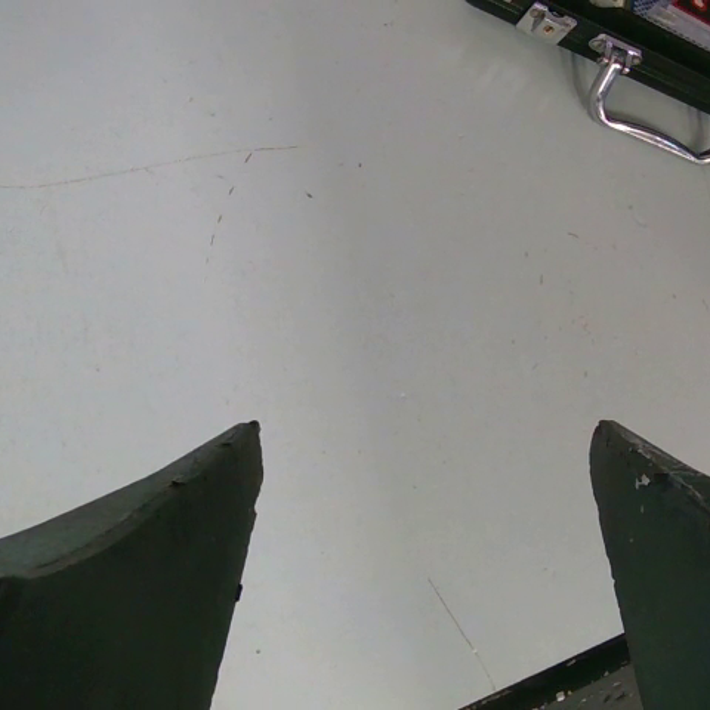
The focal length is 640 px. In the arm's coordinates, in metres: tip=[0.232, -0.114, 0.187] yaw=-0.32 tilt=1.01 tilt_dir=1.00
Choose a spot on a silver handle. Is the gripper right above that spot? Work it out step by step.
Silver handle: pixel (620, 55)
Going straight down, the gripper lands at: (294, 427)
Gap right in the image ≈ 0.179 m
Gap up in the image ≈ 0.215 m
Image right, in the arm's axes = (cos(yaw), sin(yaw)) = (cos(-0.32), sin(-0.32)) = (0.949, -0.315)
Image up, in the arm's axes = (-sin(yaw), cos(yaw)) = (0.315, 0.949)
Move = gap right × image right + gap up × image up = 0.179 × (0.949, -0.315) + 0.215 × (0.315, 0.949) = (0.238, 0.148) m
Target = tip + move = (0.232, -0.114) + (0.238, 0.148) = (0.470, 0.034) m
Distance to move = √(0.238² + 0.148²) = 0.280 m
Lined up (within 0.02 m)? 0.280 ≥ 0.02, so no
